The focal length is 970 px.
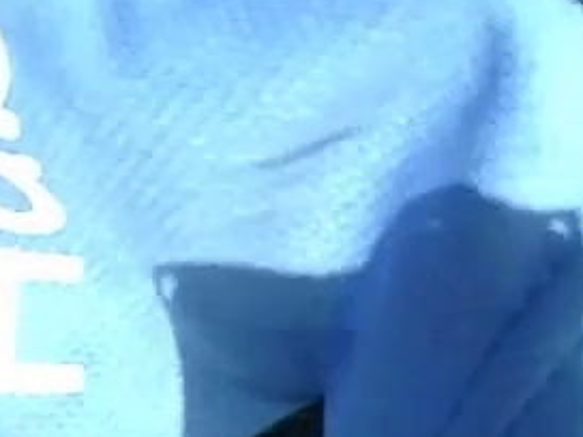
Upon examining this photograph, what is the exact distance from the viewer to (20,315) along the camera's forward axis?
145mm

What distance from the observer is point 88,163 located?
0.142 m

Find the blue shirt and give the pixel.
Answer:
(446, 315)

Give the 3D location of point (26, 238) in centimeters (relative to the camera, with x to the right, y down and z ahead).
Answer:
(-3.7, 0.3, 14.5)

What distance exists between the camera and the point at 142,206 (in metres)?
0.141

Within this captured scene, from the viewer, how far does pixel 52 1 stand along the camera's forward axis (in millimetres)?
140

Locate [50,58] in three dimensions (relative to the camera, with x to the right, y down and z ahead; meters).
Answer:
(-0.033, -0.022, 0.141)

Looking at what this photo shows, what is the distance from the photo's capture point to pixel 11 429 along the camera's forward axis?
5.72 inches

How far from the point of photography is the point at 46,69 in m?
0.142

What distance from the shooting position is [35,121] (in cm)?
14.3

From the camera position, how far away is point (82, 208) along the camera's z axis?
14.4cm
